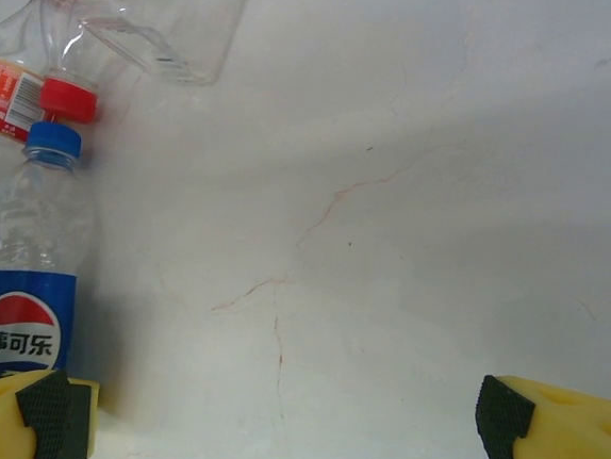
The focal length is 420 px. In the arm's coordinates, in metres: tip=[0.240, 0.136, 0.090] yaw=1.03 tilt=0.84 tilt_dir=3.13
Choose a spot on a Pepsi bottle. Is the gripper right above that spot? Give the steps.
Pepsi bottle: pixel (37, 223)
Going straight down, the gripper lands at: (373, 372)
Offset right in the image ≈ -0.176 m
Offset up in the image ≈ 0.076 m
Image right, in the arm's axes = (cos(yaw), sin(yaw)) = (cos(1.03), sin(1.03)) = (0.515, 0.857)
Image up, in the arm's axes = (-sin(yaw), cos(yaw)) = (-0.857, 0.515)
Move = offset right × image right + offset up × image up = -0.176 × (0.515, 0.857) + 0.076 × (-0.857, 0.515) = (-0.156, -0.112) m
Goal = tip + move = (0.240, 0.136) + (-0.156, -0.112) = (0.084, 0.024) m
Length of the move = √((-0.156)² + (-0.112)²) = 0.192 m
Lined up (within 0.02 m)? 0.192 ≥ 0.02, so no
